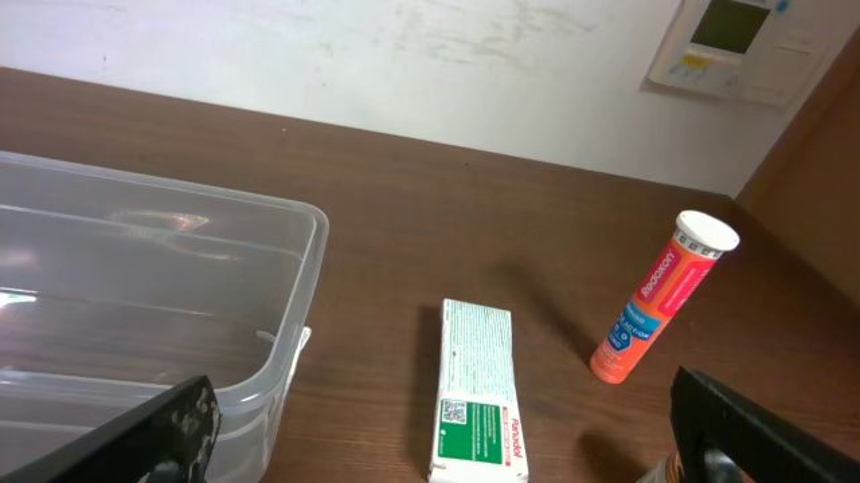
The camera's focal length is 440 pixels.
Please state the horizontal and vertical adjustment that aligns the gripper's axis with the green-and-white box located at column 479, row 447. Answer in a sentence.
Aiming the tool tip at the green-and-white box located at column 479, row 447 without moving forward requires 0.027 m right and 0.123 m down.
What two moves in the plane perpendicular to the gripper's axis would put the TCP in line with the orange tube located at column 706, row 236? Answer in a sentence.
The in-plane displacement from the gripper axis to the orange tube located at column 706, row 236 amounts to 0.157 m right and 0.029 m down.
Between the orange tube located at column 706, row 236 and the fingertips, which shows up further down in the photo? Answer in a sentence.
The fingertips are further down in the photo.
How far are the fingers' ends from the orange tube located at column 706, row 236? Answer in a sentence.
Right now, the orange tube located at column 706, row 236 is 0.221 m from the gripper tips.
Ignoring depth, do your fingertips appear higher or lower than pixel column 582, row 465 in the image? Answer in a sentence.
The fingertips are higher in the image.
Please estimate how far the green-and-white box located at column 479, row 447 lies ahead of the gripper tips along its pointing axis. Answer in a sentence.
To be level with the green-and-white box located at column 479, row 447, the gripper must still advance 0.091 m.
